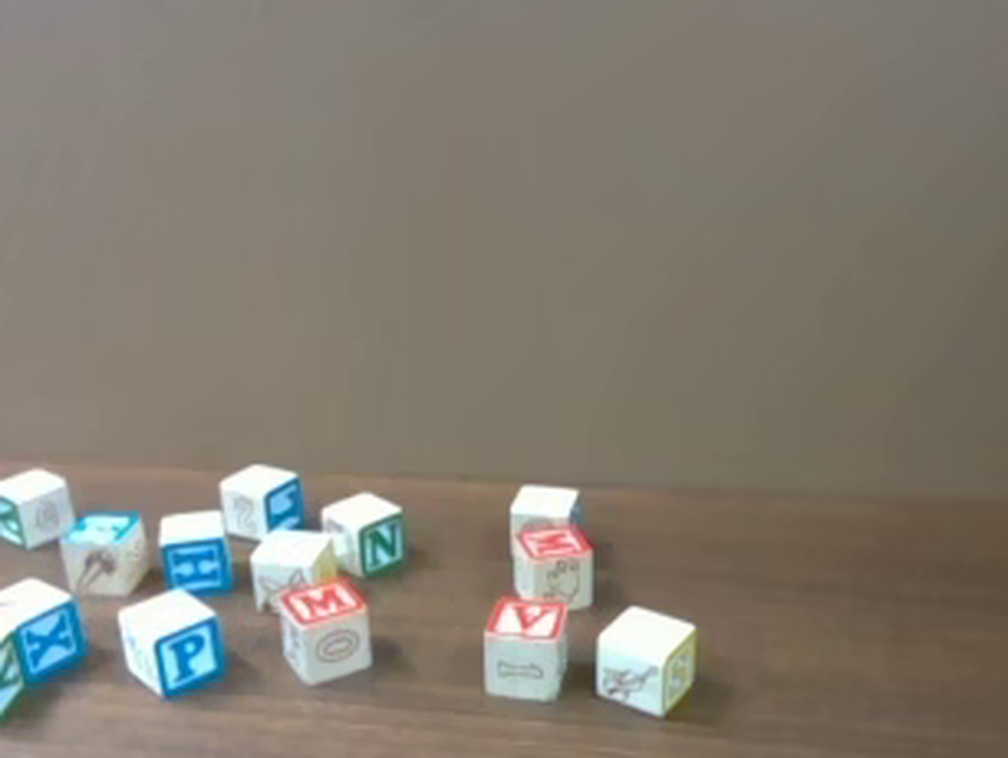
Tap the pale cube near (x=528, y=624) on its right side, camera view. Does the pale cube near (x=528, y=624) end up closer or farther, relative to the red-faced cube near (x=321, y=611)?
Closer.
From the camera's view, which side of the red-faced cube near (x=321, y=611) should you push, right or left, to slide it toward the pale cube near (x=528, y=624)?
Left.
